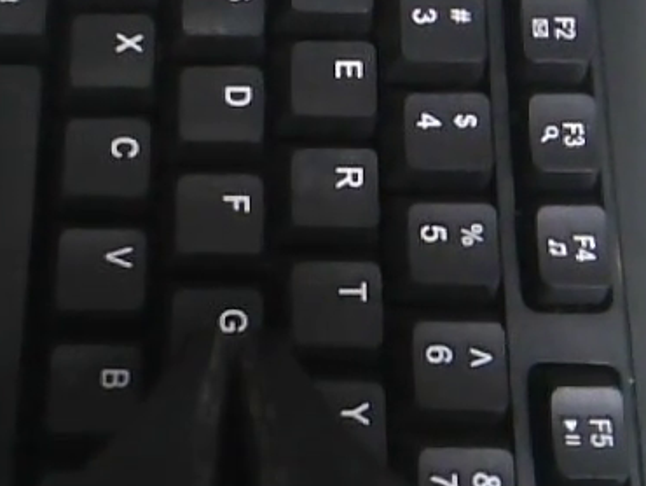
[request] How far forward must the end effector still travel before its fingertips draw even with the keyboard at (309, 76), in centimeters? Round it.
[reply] 4 centimeters
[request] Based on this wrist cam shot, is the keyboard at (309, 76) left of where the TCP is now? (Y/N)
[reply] N
